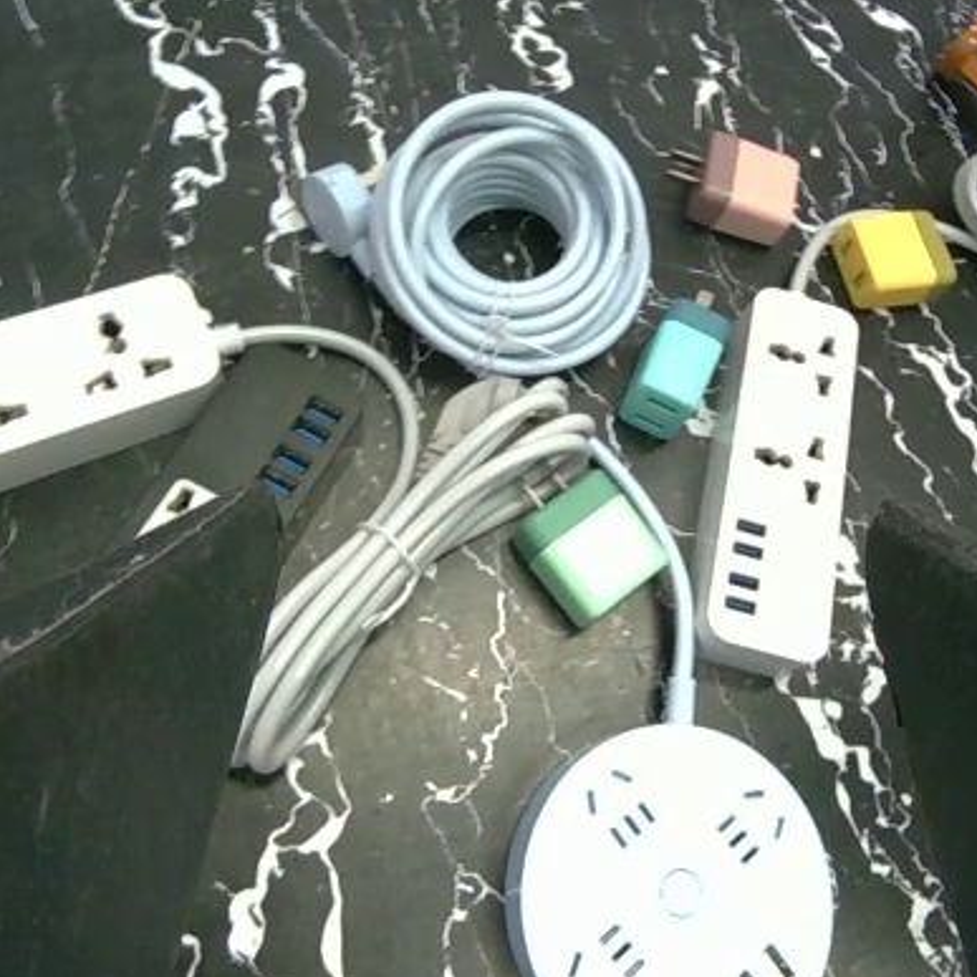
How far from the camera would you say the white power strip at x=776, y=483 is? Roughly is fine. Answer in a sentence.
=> I'd estimate 15 in.
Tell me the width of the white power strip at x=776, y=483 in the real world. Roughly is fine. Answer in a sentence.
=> I'd put it at 2 in.
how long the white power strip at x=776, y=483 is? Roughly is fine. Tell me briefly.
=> Estimated 6 in.
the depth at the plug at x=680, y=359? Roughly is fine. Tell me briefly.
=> Roughly 16 in.
